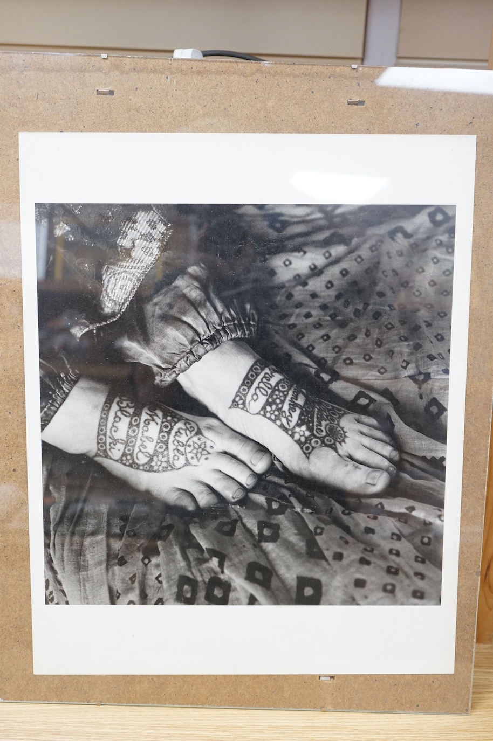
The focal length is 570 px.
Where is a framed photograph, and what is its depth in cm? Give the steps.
Location: (265, 371)
Endpoints: (239, 671), (250, 137)
Size in pixels = √((250 - 239)² + (671 - 137)²) = 534 px
Real size ≈ 25.2 cm
Distance = focal length · real size / size in pixels = 570 · 25.2 / 534 = 26.9 cm
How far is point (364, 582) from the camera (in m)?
0.273
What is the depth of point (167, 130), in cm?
26.0
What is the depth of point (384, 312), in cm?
27.0
